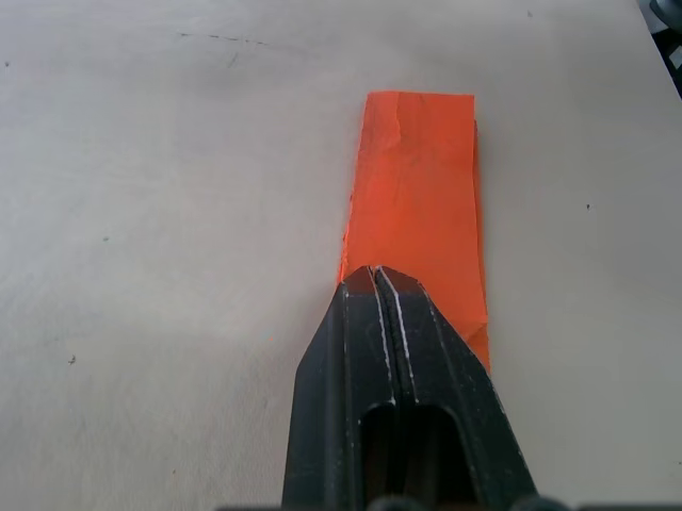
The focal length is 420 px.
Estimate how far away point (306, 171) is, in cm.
13.4
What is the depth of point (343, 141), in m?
0.142
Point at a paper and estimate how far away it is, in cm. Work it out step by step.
Location: (416, 224)
Edge pixels: (345, 232), (480, 228)
Size in the image = sqrt((480 - 345)^2 + (232 - 228)^2) = 135 px
Real size ≈ 3.7 cm
Depth = focal length * real size / size in the image = 420 * 3.7 / 135 = 11.5 cm
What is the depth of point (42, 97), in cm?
14.3
